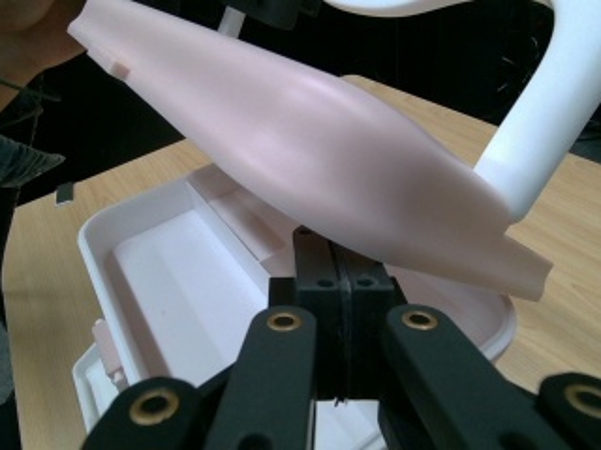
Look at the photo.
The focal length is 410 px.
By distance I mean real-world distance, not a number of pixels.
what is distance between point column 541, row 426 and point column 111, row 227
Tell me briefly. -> That's roughly 26.9 centimetres.
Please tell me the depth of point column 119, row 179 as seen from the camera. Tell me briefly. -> Roughly 55.1 centimetres from the viewpoint.
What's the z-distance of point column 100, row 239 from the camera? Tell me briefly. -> That's 26.2 centimetres.
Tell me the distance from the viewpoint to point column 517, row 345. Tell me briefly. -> 30.4 centimetres.
